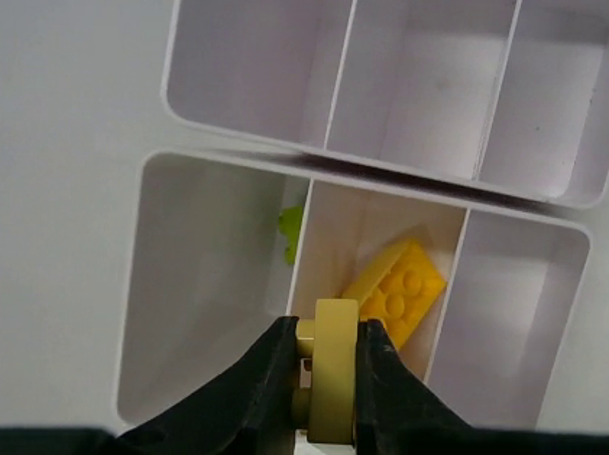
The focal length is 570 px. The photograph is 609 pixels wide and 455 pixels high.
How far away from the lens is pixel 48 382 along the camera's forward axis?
0.355 m

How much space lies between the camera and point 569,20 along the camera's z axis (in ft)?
0.862

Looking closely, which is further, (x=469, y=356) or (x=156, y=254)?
(x=469, y=356)

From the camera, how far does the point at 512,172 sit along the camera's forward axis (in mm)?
273

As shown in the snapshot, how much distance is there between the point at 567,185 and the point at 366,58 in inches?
4.93

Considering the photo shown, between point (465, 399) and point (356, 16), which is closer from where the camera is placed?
point (356, 16)

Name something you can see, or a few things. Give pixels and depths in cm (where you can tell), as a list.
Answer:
- white tray [522,194]
- yellow lego [334,374]: 12.0 cm

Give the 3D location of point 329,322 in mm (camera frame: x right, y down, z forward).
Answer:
(6, 21, 125)

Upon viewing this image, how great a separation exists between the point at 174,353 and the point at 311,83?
0.156 metres

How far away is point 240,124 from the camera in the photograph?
22.2 centimetres

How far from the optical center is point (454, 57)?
278mm

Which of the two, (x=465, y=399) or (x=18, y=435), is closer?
(x=18, y=435)

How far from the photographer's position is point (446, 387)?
28.5 cm

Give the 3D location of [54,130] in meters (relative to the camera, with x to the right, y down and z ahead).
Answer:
(-0.146, -0.056, 0.345)

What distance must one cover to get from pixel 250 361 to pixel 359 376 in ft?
0.073

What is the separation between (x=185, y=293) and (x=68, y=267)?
0.535 ft

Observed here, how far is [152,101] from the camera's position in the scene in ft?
1.072

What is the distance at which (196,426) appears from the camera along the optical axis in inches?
3.10
